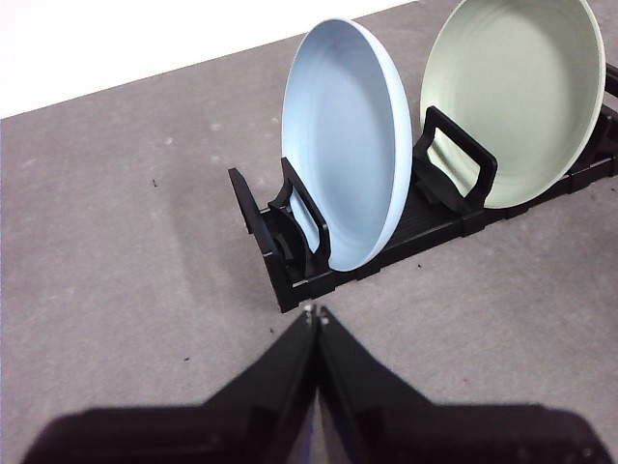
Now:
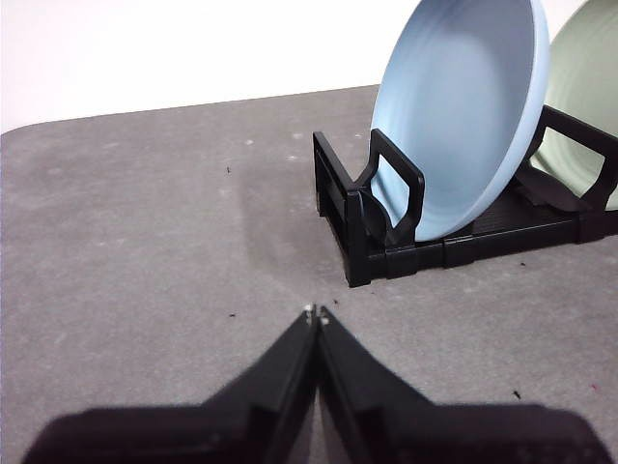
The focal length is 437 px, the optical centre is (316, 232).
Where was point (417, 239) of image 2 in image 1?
[331, 267]
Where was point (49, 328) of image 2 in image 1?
[34, 397]
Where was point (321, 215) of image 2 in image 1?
[249, 232]
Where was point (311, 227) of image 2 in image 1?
[242, 248]
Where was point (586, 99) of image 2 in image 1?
[471, 91]
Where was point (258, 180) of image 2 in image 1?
[186, 194]
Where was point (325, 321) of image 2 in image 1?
on the gripper
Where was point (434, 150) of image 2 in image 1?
[337, 176]
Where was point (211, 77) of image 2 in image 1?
[114, 58]
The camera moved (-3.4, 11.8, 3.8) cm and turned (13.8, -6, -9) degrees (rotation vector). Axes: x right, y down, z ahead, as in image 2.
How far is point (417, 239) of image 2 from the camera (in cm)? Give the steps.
In image 1: (331, 267)
Lens distortion: small
Without the rotation = (331, 267) rotated by (-13.8, 6, 9) degrees = (364, 383)
Disparity in y = 383 - 239 = 144 px
Pixels from centre = 383 - 232 = 151 px
Depth = (focal length * move down - pixels from centre * move ahead) / disparity = (437 * 11.8 - 151 * 3.8) / 144 = (5156.6 - 573.8) / 144 = 4582.8 / 144 = 31.8 cm
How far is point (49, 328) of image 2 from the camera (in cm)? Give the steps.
In image 1: (34, 397)
Lens distortion: small
Without the rotation = (34, 397) rotated by (-13.8, 6, 9) degrees = (37, 467)
Disparity in y = 467 - 328 = 139 px
Pixels from centre = 467 - 232 = 235 px
Depth = (focal length * move down - pixels from centre * move ahead) / disparity = (437 * 11.8 - 235 * 3.8) / 139 = (5156.6 - 893) / 139 = 4263.6 / 139 = 30.7 cm
